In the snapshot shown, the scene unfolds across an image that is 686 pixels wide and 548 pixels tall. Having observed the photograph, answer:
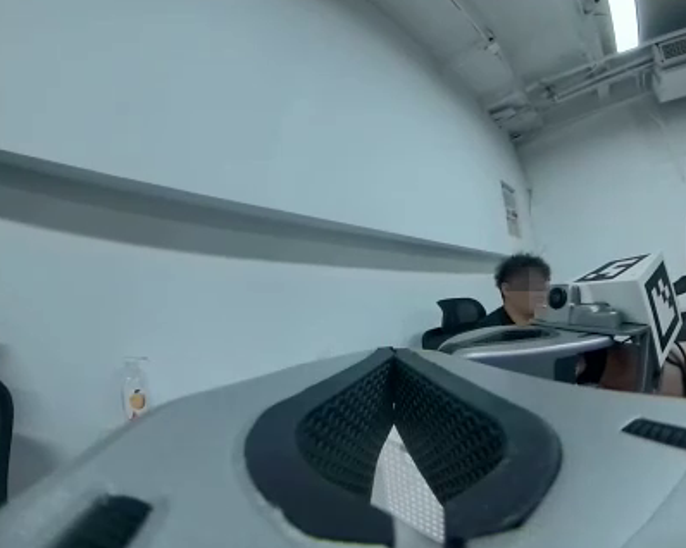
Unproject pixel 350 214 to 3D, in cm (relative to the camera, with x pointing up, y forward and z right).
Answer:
(23.7, 102.5, 2.8)

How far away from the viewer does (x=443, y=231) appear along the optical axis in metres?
1.40

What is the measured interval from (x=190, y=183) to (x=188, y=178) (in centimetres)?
1.6

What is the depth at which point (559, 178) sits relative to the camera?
6.915ft

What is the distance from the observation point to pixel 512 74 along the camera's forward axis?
148.9cm

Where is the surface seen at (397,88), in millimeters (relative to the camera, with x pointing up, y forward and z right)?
(1077, 1254, 287)

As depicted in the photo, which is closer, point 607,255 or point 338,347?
point 338,347

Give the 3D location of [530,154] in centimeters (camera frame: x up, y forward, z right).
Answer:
(136.8, 235.1, 218.7)

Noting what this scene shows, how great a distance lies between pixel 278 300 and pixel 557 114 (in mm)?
3296

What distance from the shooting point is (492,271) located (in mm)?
1962

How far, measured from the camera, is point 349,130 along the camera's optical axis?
1045 mm

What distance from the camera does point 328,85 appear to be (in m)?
0.98

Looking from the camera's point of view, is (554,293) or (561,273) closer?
(554,293)

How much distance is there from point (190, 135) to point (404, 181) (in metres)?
0.96

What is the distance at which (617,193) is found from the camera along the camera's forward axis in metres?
1.62

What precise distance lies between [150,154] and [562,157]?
11.159ft

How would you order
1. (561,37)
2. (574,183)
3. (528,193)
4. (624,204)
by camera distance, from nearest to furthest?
(561,37)
(624,204)
(574,183)
(528,193)

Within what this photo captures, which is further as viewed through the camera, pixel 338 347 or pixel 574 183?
pixel 574 183

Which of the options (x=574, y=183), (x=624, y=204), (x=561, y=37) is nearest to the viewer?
(x=561, y=37)

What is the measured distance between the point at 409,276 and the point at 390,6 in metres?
1.81

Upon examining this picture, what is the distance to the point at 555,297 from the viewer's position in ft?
0.54

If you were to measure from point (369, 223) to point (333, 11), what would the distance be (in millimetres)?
1208

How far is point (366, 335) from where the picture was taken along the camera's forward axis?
122.7 centimetres
